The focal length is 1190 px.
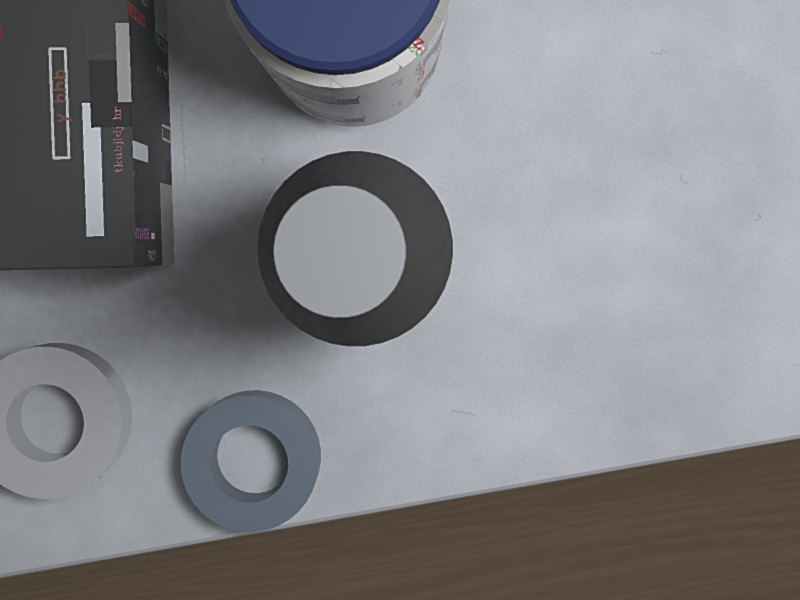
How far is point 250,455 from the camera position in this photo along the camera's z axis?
0.505 m

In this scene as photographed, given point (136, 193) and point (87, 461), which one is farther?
point (87, 461)

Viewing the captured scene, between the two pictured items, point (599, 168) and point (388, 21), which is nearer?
point (388, 21)

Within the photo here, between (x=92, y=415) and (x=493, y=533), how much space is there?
89.0cm

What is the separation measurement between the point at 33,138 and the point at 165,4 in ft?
0.326

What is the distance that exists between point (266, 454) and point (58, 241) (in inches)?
5.28

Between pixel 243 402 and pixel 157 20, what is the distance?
158 mm

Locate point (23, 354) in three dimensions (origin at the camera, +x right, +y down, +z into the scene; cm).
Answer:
(-15.4, 2.2, 48.4)

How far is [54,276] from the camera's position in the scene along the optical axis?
1.645 feet

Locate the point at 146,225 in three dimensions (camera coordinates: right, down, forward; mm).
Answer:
(-95, -28, 447)

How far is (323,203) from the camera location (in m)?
0.270

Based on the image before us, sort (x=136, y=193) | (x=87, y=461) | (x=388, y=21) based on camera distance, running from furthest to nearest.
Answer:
1. (x=87, y=461)
2. (x=136, y=193)
3. (x=388, y=21)

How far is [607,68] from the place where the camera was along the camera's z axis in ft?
1.631

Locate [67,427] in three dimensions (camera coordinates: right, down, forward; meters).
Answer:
(-0.141, 0.054, 0.505)

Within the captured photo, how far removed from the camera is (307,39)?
34.8 centimetres

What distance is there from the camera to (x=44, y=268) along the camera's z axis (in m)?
0.428

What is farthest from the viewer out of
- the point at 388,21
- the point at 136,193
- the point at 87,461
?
the point at 87,461

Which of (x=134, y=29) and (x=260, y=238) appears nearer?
(x=260, y=238)

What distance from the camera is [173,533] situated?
1.663ft

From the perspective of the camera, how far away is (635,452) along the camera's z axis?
1.657 feet

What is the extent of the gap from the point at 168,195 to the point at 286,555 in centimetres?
89.2

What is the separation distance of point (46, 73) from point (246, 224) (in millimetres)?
110

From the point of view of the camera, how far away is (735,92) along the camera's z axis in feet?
1.633
